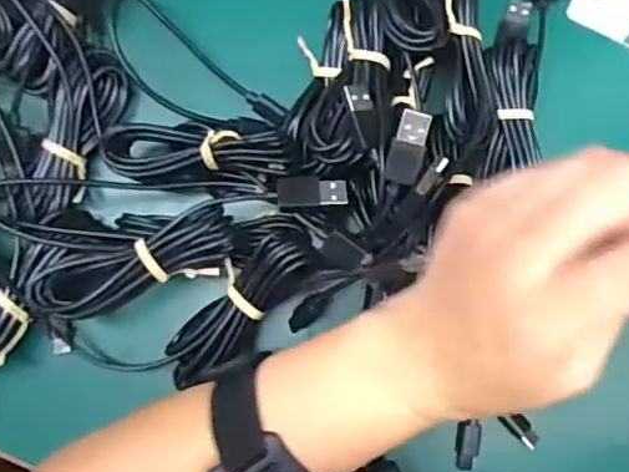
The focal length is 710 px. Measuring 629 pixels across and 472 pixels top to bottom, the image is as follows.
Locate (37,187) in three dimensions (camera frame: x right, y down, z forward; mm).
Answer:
(-125, -22, 338)

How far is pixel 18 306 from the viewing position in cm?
33.1

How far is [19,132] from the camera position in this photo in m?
0.342

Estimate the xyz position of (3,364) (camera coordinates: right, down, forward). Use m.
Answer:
(-0.138, 0.058, 0.332)

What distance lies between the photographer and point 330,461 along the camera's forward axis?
0.266 metres

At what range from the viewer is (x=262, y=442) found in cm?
27.2

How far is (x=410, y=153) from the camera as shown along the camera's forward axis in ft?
0.960

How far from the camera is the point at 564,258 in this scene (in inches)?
8.27

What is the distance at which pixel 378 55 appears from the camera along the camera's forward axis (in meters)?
0.326

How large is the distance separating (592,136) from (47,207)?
0.276 meters

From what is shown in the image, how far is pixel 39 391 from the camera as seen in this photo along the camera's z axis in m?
0.352

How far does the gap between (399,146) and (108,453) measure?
172 mm

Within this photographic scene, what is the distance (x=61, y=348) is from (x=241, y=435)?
0.118 m

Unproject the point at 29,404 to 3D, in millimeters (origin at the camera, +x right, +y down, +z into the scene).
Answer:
(-135, 81, 352)

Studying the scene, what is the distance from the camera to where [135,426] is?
300 mm
